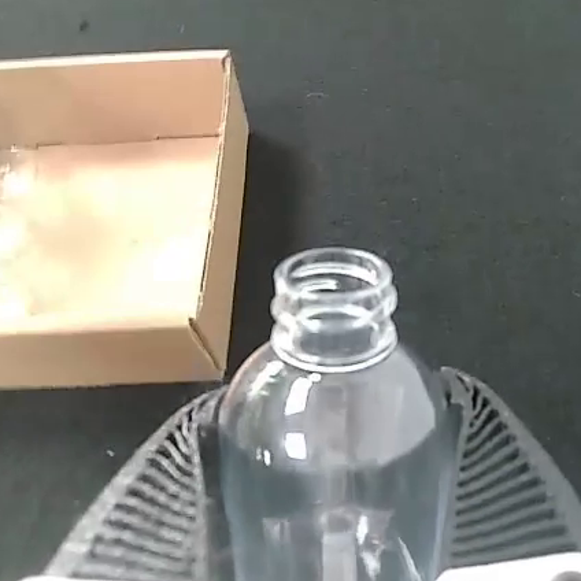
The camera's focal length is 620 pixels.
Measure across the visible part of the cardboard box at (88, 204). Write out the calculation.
Real span ≈ 15.1 cm
Edges: (88, 56), (88, 384)
Apparent span = 384 - 56 = 328 px
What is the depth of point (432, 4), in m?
0.351
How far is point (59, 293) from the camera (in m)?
0.285
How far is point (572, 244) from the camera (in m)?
0.271
